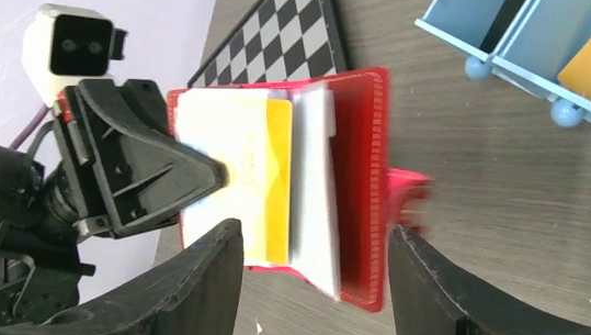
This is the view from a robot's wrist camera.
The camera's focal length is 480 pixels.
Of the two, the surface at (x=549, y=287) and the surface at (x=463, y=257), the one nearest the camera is the surface at (x=549, y=287).
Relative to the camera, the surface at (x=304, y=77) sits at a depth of 52 cm.
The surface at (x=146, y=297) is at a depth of 9 cm.
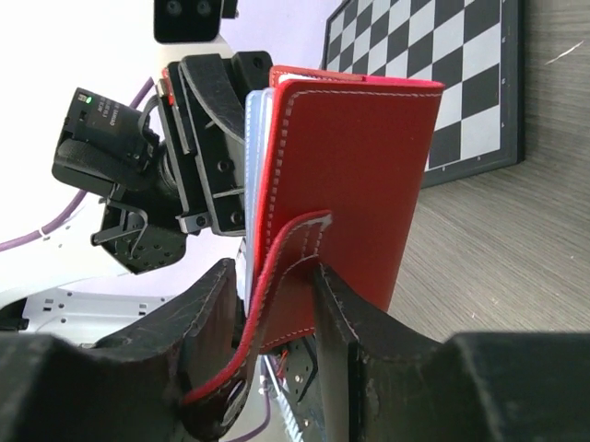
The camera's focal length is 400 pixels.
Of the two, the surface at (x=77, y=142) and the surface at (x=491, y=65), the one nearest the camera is the surface at (x=77, y=142).
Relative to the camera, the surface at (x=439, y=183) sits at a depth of 35 cm.
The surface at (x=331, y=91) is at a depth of 12 cm.
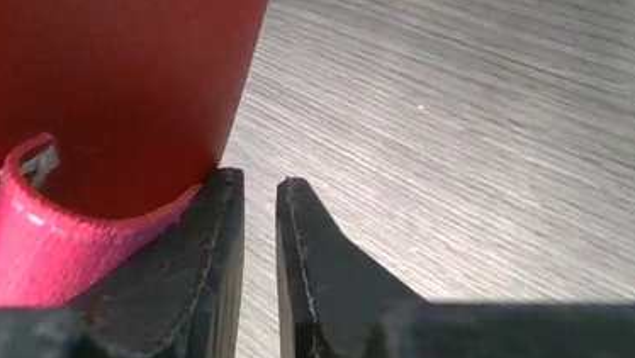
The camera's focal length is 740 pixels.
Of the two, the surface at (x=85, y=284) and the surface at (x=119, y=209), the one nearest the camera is the surface at (x=85, y=284).
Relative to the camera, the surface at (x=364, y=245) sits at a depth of 28 cm.
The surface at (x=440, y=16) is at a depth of 24 cm.
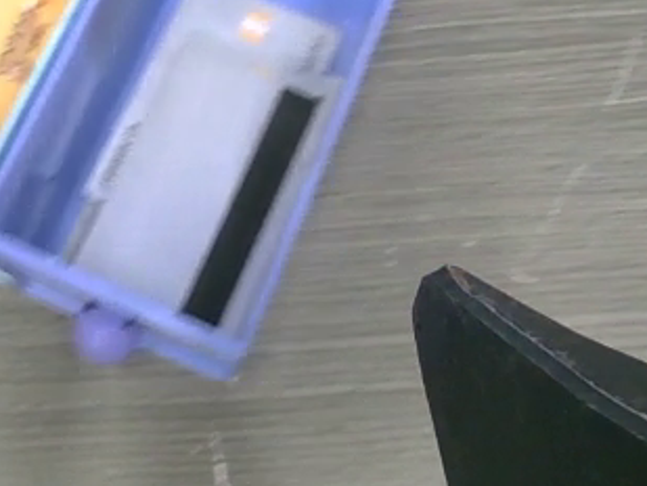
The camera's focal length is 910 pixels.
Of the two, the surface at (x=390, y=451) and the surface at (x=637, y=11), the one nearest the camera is the surface at (x=390, y=451).
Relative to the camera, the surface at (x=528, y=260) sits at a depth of 30 cm.
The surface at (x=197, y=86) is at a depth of 29 cm.
